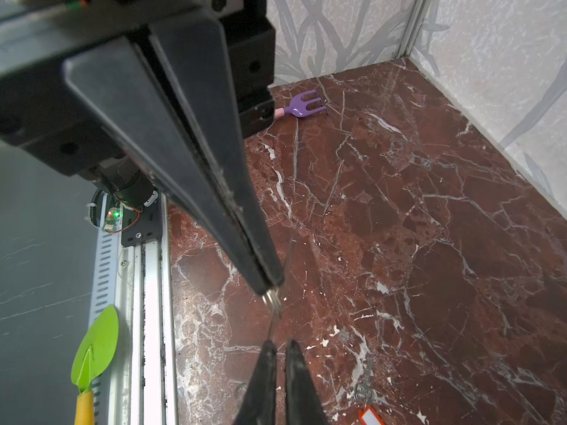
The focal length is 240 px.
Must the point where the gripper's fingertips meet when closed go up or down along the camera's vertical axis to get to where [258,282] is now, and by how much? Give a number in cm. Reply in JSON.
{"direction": "up", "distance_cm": 3.1}

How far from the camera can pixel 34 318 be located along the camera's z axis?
0.379 metres

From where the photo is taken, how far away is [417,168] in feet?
1.679

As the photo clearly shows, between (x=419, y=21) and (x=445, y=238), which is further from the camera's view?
(x=419, y=21)

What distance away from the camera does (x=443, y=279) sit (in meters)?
0.399

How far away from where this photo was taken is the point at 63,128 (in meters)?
0.076

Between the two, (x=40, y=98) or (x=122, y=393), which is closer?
(x=40, y=98)

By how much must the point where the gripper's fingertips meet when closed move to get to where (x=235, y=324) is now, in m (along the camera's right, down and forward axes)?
(-0.072, 0.113, 0.277)

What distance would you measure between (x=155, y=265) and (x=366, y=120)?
1.796 feet

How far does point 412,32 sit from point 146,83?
877mm

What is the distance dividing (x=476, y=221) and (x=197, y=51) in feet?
1.768

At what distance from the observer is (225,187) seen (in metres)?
0.071

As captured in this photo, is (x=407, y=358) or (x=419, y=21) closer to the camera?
(x=407, y=358)

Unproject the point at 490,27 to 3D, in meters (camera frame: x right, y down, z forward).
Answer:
(0.442, -0.371, 0.527)

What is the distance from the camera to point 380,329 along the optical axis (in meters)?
0.365

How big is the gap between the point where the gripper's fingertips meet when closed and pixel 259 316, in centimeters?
30.3

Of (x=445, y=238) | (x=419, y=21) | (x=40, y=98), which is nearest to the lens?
(x=40, y=98)

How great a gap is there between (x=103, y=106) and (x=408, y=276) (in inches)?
17.42

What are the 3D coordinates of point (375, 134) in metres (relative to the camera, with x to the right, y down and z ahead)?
(0.212, -0.168, 0.561)

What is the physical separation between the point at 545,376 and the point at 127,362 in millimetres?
588

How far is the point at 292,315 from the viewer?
0.377 metres

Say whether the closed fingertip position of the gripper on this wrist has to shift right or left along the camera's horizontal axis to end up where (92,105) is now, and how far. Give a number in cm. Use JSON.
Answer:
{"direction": "left", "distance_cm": 4.7}

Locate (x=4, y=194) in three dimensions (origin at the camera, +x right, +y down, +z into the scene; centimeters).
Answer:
(-60.2, -3.7, 50.1)

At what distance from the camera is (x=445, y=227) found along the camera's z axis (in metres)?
0.444

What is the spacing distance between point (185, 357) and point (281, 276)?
14.18 inches

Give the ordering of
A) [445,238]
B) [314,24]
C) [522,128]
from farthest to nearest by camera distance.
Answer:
[314,24] > [522,128] > [445,238]

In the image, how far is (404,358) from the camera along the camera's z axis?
34.6cm
